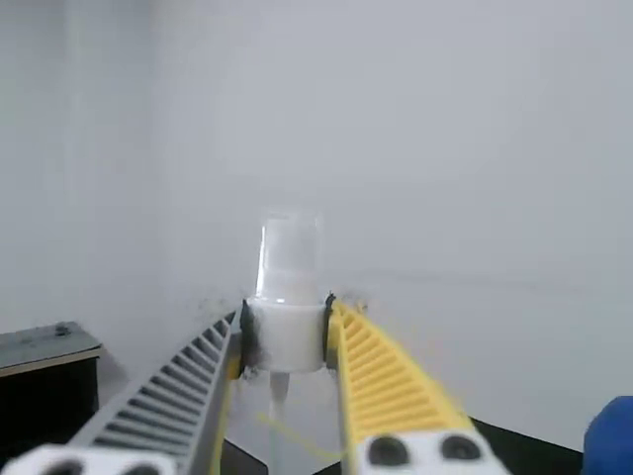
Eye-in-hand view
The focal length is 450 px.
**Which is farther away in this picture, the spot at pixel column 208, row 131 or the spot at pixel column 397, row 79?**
the spot at pixel column 208, row 131

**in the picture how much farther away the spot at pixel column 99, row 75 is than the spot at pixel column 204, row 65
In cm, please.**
28.6 cm

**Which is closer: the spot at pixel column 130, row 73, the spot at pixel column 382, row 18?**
the spot at pixel column 382, row 18

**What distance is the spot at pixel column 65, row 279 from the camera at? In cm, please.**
145.0 cm

